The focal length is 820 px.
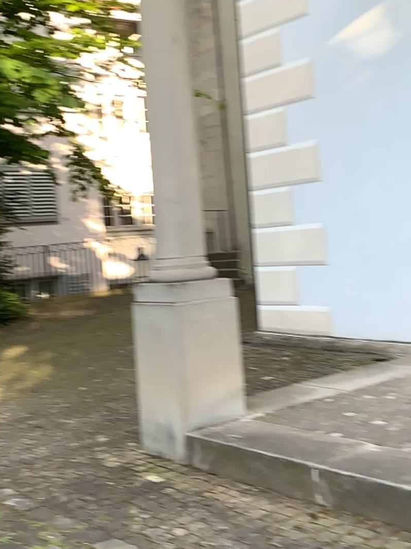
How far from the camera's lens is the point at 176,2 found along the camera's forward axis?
4.39 metres

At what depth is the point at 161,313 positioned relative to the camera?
14.1 ft

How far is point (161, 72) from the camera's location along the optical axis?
4.39 m

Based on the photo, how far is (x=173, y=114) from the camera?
439 centimetres

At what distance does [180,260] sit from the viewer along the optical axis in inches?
173

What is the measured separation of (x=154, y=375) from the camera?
4.35 meters

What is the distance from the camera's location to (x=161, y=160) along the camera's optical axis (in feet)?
14.5

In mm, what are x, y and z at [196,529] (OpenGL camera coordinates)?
(-39, -1006, -3322)

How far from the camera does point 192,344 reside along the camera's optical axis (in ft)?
14.2

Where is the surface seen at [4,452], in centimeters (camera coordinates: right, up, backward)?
(-114, -100, -464)

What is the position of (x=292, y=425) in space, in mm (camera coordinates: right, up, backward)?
(428, -746, -4152)

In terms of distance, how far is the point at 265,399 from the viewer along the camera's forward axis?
481 centimetres
